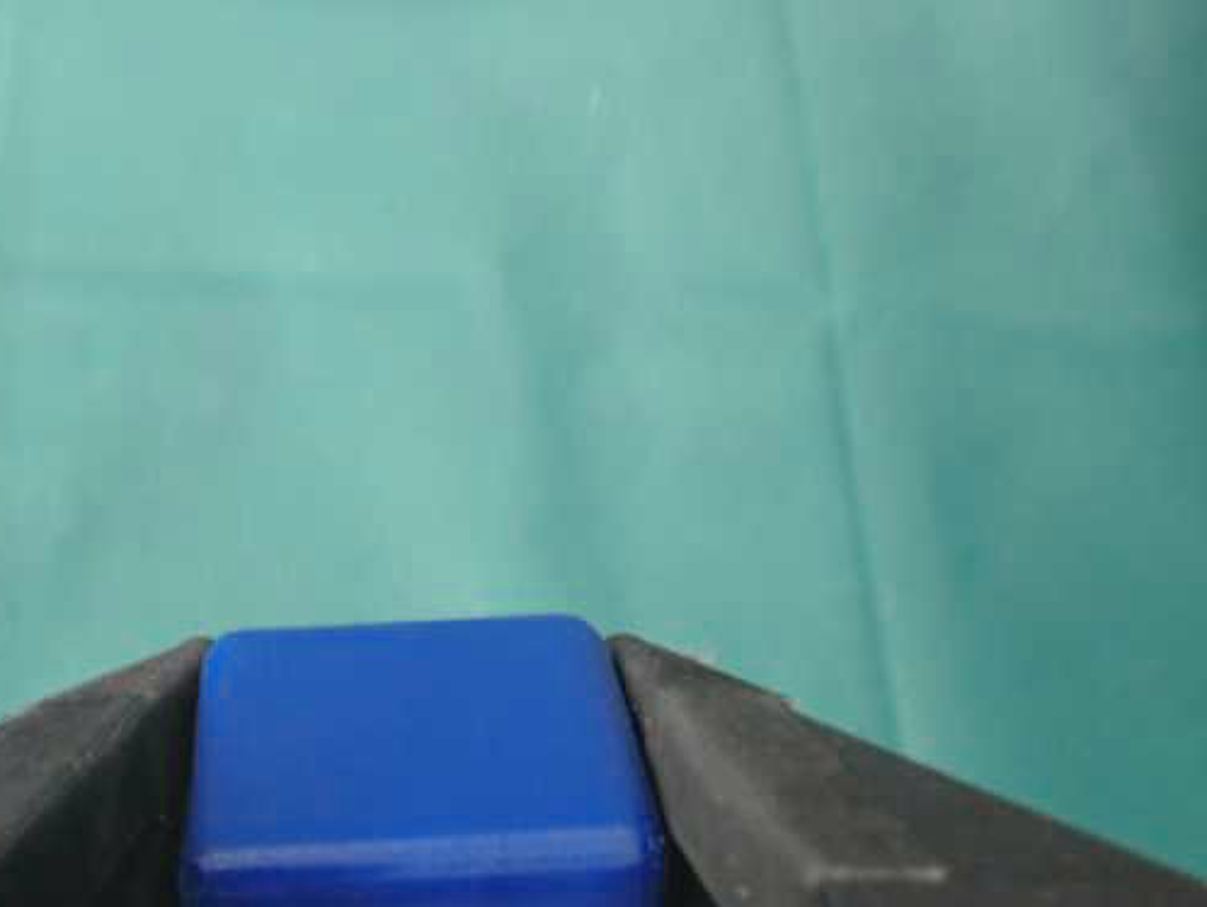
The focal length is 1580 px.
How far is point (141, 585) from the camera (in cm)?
40.1
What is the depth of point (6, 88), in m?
0.45
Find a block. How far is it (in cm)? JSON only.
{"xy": [420, 803], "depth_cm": 12.4}
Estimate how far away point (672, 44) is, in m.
0.47
